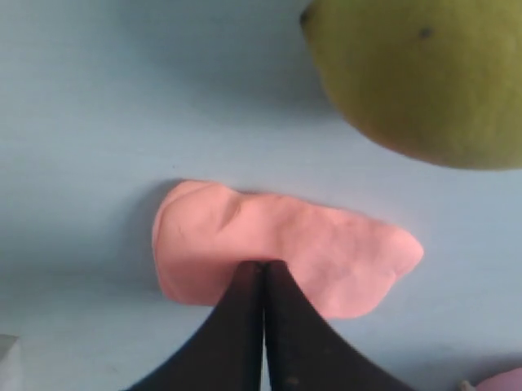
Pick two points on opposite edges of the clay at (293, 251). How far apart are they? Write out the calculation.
Actual size ~ 8.1 cm
Edges: (152, 238), (416, 264)
Size in the image = sqrt((416 - 152)**2 + (264 - 238)**2) = 265 px
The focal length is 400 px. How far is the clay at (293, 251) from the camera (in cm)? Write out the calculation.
Depth = focal length * actual size / size in the image = 400 * 8.1 / 265 = 12.2 cm
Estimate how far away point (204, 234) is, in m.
0.12
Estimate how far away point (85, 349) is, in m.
0.14
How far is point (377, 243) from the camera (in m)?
0.12
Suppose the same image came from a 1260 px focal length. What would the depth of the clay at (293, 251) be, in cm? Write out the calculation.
Depth = focal length * actual size / size in the image = 1260 * 8.1 / 265 = 38.5 cm
